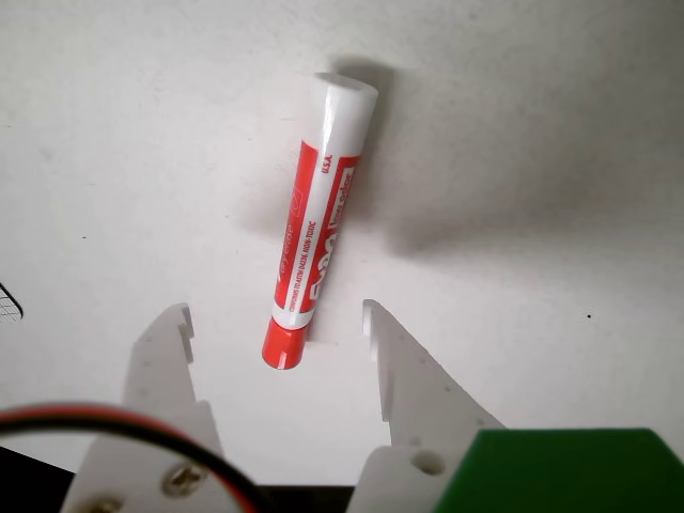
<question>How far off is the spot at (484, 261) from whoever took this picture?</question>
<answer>approximately 14.2 cm</answer>
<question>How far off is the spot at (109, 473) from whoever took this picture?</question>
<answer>approximately 6.2 cm</answer>
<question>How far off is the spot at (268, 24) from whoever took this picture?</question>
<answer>approximately 10.9 cm</answer>
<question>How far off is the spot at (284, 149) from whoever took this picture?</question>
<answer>approximately 12.8 cm</answer>
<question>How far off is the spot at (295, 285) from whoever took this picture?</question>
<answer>approximately 13.6 cm</answer>
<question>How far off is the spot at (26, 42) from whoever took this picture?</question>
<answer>approximately 12.1 cm</answer>
